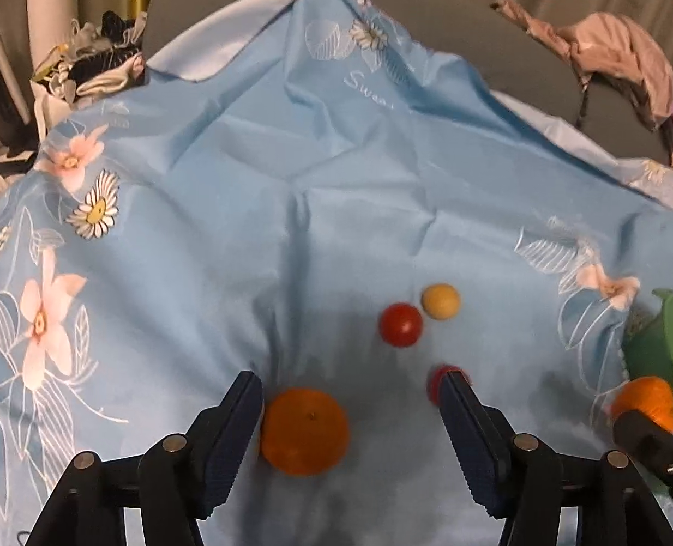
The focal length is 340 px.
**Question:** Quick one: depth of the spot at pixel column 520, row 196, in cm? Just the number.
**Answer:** 35.2

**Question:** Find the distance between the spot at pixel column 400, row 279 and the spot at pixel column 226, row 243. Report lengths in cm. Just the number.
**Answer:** 12.6

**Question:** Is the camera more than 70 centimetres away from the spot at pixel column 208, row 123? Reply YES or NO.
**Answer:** NO

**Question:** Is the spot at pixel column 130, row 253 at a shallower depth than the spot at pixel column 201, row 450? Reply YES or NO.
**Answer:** NO

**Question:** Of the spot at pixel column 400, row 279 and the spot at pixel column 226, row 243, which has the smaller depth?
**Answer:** spot at pixel column 226, row 243

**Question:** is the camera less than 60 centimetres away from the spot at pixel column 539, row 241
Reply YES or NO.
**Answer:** YES

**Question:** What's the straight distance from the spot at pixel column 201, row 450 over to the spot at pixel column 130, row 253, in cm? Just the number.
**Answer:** 19.5

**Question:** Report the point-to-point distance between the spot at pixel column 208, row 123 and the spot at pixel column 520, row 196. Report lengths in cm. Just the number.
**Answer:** 36.5

